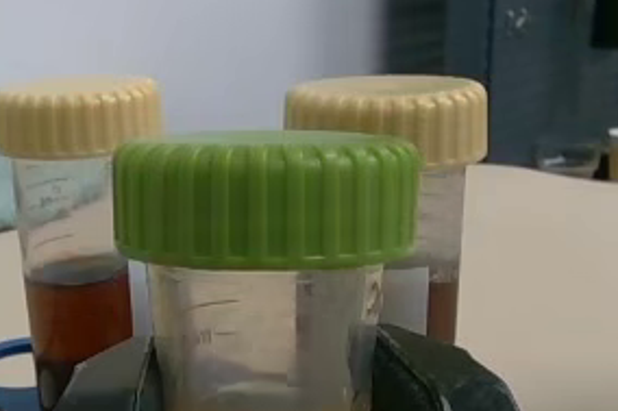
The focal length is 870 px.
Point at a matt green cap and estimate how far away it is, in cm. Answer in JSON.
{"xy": [266, 196], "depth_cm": 8.0}
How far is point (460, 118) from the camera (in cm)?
13.8
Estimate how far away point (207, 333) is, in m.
0.090
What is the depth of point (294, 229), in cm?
8.0
